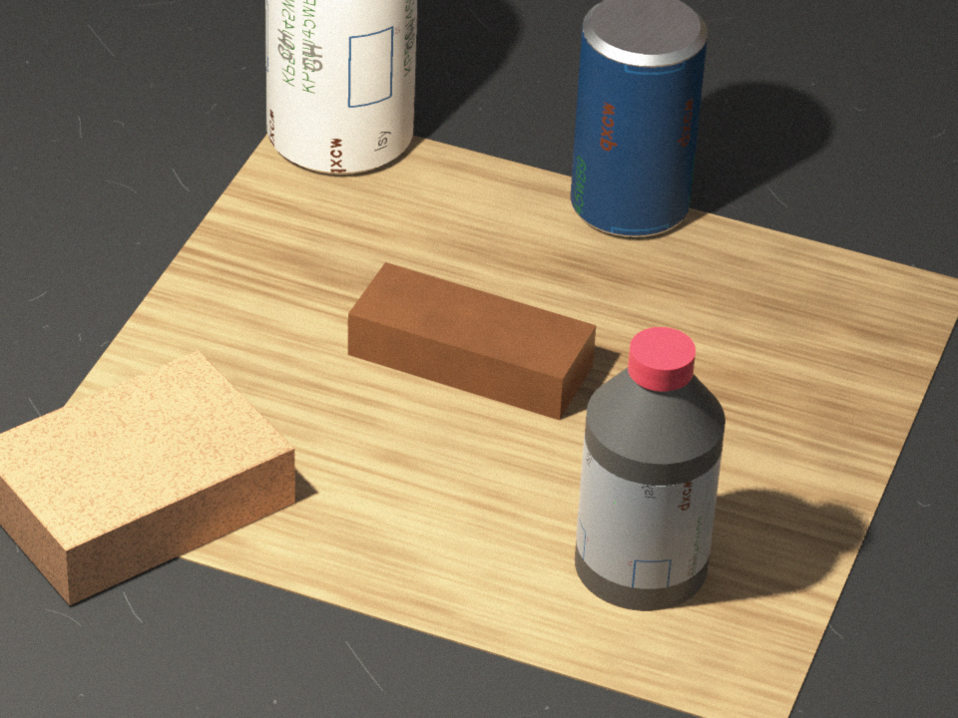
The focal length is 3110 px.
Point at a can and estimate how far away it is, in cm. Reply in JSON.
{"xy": [638, 116], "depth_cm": 163.5}
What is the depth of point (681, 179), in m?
1.68
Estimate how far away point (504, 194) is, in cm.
171.9
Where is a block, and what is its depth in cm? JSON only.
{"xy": [471, 340], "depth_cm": 158.1}
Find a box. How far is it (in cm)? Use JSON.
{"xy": [140, 476], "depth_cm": 148.2}
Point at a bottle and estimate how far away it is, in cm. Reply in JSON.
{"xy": [650, 478], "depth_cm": 142.3}
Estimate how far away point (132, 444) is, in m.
1.50
